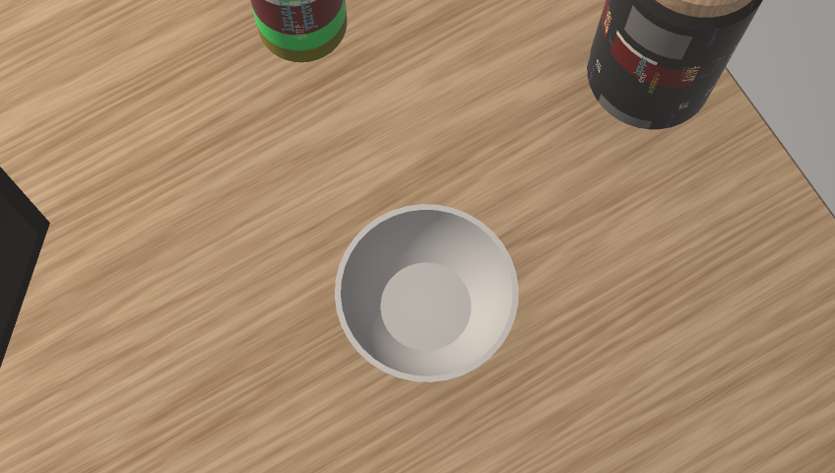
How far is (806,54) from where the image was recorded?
4.711 feet

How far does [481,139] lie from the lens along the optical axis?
0.677 meters

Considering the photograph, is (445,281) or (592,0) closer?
(445,281)

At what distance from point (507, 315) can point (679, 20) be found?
0.166m

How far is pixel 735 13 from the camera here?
56.0 cm

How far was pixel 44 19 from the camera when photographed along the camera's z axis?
697mm

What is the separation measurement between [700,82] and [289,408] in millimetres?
266

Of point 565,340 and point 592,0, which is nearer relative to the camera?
point 565,340

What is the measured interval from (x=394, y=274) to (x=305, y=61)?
0.134 m

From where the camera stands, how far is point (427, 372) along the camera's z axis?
616 mm

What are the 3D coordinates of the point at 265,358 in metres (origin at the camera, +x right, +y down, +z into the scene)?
(-0.079, 0.063, 0.639)

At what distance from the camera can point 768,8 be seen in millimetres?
1454

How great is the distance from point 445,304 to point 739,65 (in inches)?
35.27

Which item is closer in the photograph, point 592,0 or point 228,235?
point 228,235

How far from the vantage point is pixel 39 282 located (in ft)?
2.135

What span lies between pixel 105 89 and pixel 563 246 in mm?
267

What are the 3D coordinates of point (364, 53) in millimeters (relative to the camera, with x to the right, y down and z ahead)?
(-30, -102, 692)

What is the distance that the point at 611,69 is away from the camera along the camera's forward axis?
636 millimetres

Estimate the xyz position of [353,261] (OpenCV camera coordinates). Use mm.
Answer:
(-32, 13, 628)

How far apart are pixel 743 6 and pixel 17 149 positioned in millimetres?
388

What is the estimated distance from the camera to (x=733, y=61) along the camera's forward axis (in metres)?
1.433
